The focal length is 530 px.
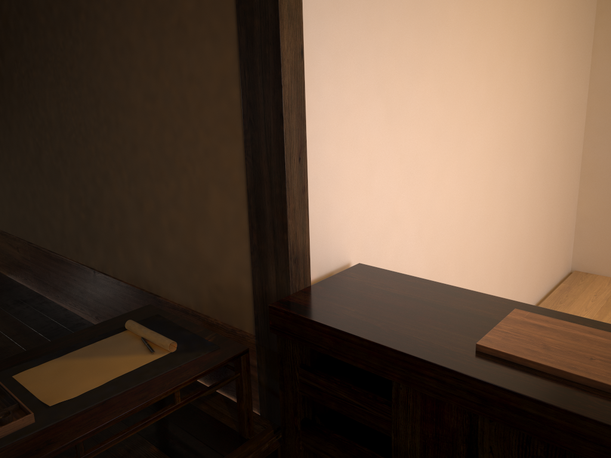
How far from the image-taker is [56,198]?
282 centimetres

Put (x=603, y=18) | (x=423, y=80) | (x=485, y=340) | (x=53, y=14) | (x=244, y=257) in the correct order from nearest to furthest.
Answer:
(x=485, y=340) → (x=244, y=257) → (x=423, y=80) → (x=53, y=14) → (x=603, y=18)

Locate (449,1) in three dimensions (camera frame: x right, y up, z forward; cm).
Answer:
(63, 93, 233)

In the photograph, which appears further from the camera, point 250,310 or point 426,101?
point 426,101

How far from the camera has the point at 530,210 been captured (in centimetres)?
355

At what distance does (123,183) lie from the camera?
7.63ft

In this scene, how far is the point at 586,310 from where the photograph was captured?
376 cm

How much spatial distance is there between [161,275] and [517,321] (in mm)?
1451

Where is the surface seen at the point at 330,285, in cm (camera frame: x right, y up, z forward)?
(8, -25, 180)

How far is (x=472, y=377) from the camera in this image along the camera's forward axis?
123 cm

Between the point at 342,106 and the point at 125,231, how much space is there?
1.18m

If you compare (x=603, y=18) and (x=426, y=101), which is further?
(x=603, y=18)

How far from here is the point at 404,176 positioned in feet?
7.38

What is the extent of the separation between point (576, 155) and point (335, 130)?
3.12 meters

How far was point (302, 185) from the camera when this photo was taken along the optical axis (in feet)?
5.60

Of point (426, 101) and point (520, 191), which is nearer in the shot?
point (426, 101)

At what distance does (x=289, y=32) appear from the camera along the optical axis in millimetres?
1565

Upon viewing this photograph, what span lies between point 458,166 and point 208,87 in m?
1.37

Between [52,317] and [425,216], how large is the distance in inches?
81.1

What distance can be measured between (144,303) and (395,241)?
1.16 m

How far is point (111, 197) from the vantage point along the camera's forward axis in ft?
7.95

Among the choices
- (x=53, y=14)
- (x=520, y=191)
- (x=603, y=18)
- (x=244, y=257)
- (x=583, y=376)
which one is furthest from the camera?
(x=603, y=18)

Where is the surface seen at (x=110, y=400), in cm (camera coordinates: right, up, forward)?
(-56, -54, 152)
